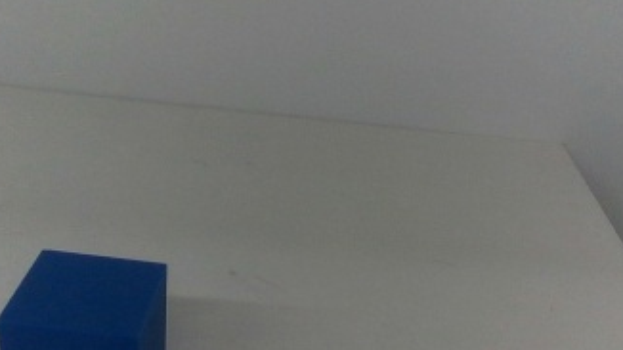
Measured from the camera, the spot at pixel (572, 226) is 55.7 centimetres away.
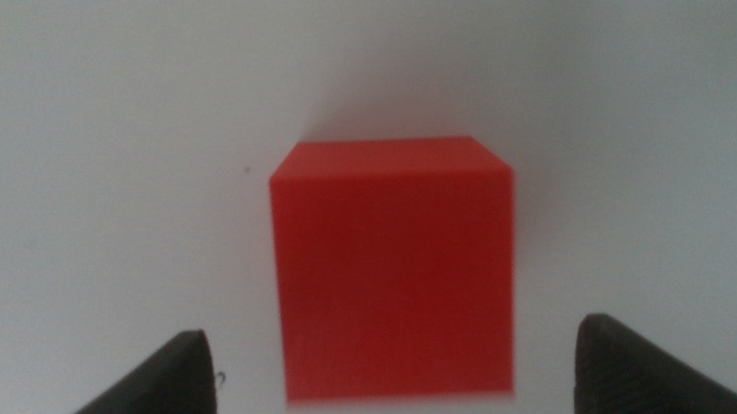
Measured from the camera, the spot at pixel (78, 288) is 17.1 centimetres away.
